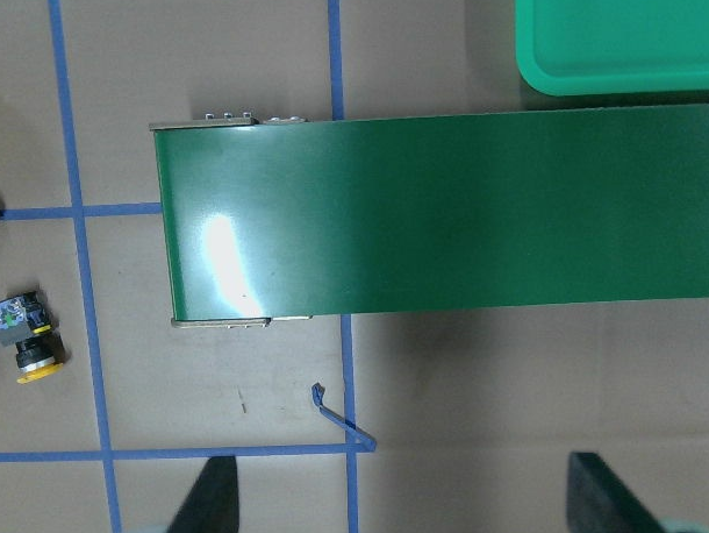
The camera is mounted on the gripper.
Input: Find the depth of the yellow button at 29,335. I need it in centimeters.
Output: 48.4 centimeters
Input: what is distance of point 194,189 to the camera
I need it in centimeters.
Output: 41.4 centimeters
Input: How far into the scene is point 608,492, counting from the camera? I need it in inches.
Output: 4.8 inches
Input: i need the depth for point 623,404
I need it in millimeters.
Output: 512 millimeters
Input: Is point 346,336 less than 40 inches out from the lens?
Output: Yes
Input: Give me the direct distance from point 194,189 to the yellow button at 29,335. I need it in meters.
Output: 0.218 meters
